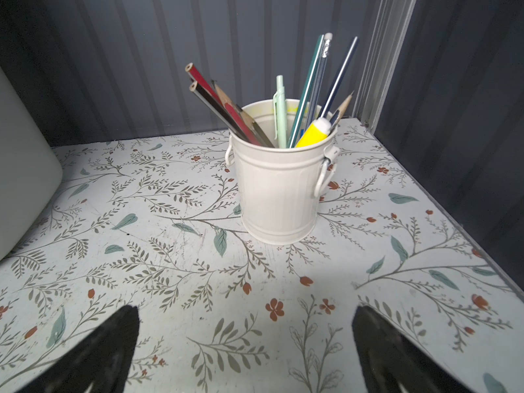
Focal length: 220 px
Question: What direction, left or right, puts the gripper in line with the white cup at [279, 194]?
Answer: The answer is right.

Question: How far should the end effector advance along its axis to be level with the white cup at [279, 194]?
Answer: 0.112 m from the fingertips.

